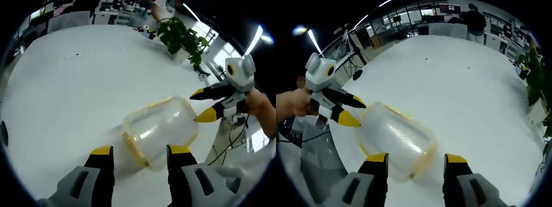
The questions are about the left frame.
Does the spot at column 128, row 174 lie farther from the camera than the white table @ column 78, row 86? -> nope
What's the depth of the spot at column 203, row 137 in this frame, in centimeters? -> About 28.5 cm from the camera.
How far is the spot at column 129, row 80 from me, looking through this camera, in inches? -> That's 11.2 in.
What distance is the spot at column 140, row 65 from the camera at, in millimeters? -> I'd say 353 mm.
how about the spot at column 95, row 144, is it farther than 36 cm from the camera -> nope
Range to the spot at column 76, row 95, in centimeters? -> 19.3 cm.
